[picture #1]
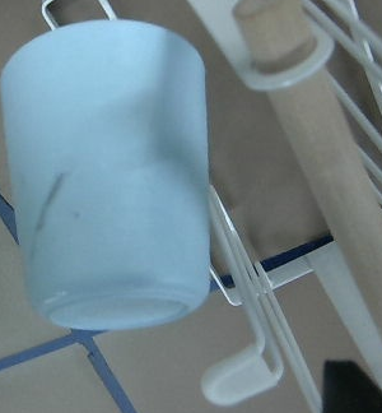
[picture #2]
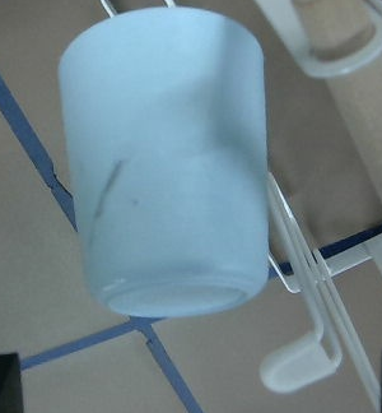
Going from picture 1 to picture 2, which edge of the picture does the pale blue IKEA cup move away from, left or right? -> left
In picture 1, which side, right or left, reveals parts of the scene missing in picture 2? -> right
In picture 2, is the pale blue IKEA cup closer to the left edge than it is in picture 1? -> no
